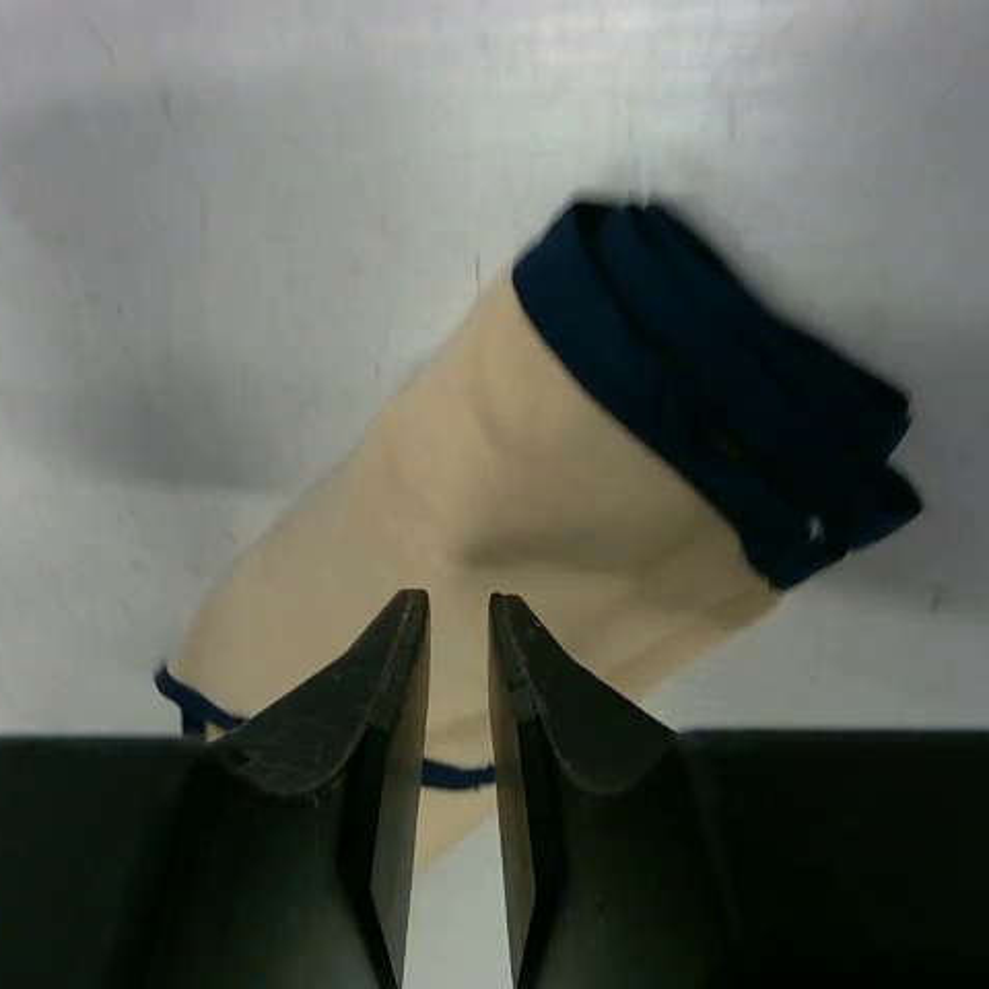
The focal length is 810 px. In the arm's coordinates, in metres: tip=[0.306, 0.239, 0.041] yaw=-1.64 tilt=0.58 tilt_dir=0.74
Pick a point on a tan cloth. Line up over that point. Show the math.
Tan cloth: at (493, 479)
Going straight down, the gripper lands at: (498, 529)
Error right in the picture ≈ -0.002 m
Error up in the picture ≈ 0.011 m
Picture right, in the arm's axes = (cos(yaw), sin(yaw)) = (cos(-1.64), sin(-1.64)) = (-0.069, -0.998)
Picture up, in the arm's axes = (-sin(yaw), cos(yaw)) = (0.998, -0.069)
Move = error right · picture right + error up · picture up = -0.002 · (-0.069, -0.998) + 0.011 · (0.998, -0.069) = (0.011, 0.001) m
Target = tip + move = (0.306, 0.239) + (0.011, 0.001) = (0.317, 0.240) m
Distance to move = √(0.011² + 0.001²) = 0.011 m
Lined up already (within 0.02 m)? 0.011 < 0.02, so yes
